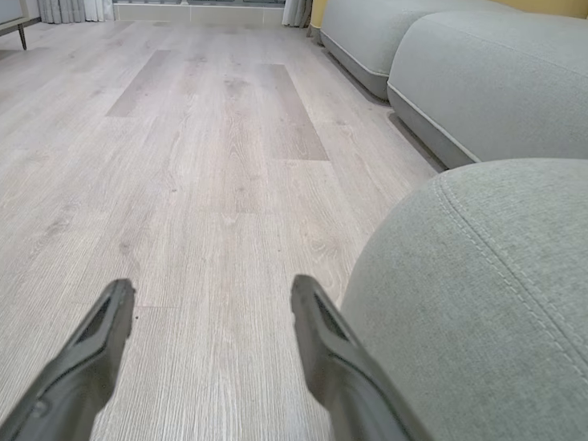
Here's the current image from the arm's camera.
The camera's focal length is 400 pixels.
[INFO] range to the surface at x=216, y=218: 35.1 in
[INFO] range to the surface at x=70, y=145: 44.6 in
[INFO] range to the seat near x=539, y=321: 9.0 in
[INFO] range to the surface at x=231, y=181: 41.1 in
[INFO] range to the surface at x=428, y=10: 59.8 in
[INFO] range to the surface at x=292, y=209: 37.8 in
